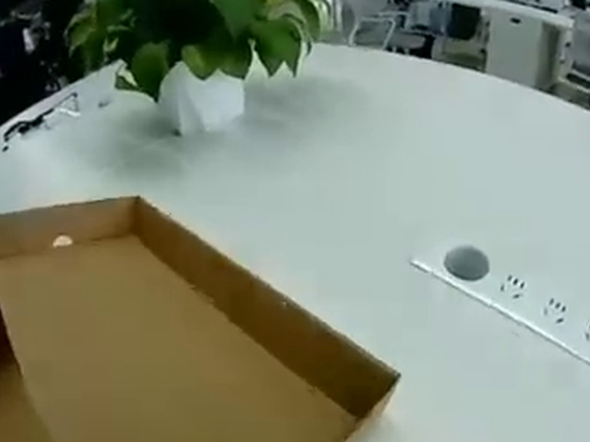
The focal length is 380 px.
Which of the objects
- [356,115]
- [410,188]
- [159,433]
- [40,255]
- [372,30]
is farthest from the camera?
[372,30]

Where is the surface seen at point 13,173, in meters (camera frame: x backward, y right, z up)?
(-0.674, -0.611, 0.137)

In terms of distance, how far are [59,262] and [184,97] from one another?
0.336 metres

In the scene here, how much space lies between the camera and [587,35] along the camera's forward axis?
181.8 cm

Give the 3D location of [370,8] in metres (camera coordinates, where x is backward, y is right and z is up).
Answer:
(-2.681, 0.557, 1.727)

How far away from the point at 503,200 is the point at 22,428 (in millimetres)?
502

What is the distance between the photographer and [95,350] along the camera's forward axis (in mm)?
198

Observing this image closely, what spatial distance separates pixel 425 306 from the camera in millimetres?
271

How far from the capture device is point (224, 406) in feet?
0.612

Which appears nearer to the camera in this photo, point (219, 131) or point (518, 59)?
point (219, 131)

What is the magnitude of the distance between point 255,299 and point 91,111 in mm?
865

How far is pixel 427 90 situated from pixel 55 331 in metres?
0.661

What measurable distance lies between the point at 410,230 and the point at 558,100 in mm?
567

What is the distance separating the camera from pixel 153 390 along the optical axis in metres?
0.183

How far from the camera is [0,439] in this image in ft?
0.686

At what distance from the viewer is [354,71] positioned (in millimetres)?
759

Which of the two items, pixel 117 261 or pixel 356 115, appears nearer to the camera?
pixel 117 261

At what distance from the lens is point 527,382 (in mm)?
207

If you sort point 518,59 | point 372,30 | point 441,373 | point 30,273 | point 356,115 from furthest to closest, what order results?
point 372,30
point 518,59
point 356,115
point 30,273
point 441,373

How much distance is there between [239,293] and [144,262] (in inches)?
4.31

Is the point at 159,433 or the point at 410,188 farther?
the point at 410,188

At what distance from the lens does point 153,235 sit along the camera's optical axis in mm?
334

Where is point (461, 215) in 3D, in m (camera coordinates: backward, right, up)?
(-0.352, 0.162, 0.010)
